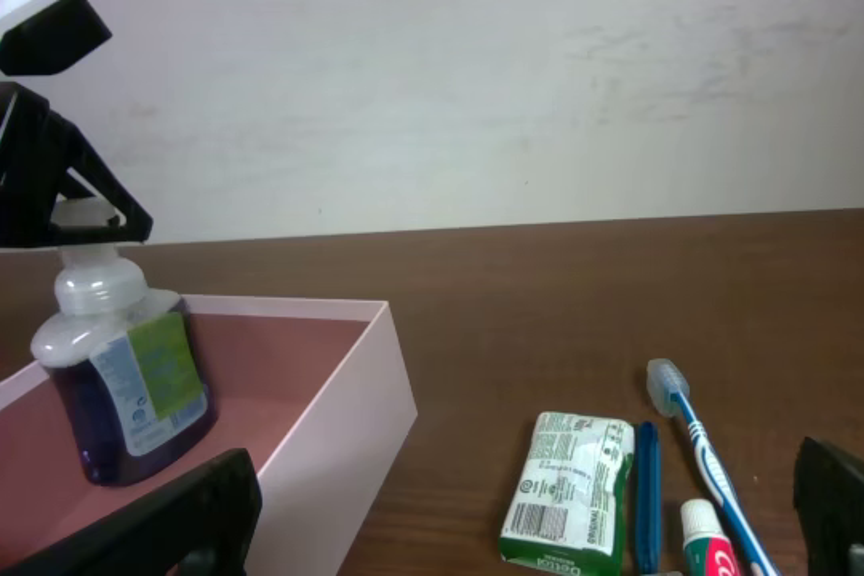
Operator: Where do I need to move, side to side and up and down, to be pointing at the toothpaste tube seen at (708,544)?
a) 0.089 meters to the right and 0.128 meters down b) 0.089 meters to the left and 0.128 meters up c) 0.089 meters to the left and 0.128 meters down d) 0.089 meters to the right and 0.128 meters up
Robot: a
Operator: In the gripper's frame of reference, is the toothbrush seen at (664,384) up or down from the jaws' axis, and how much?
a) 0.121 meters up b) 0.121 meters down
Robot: b
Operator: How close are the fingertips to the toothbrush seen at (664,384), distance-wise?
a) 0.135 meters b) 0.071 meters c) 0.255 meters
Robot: c
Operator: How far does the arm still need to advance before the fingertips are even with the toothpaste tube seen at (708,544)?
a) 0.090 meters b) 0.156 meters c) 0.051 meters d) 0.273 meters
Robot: a
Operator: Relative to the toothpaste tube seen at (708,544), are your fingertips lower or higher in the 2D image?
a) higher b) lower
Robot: a
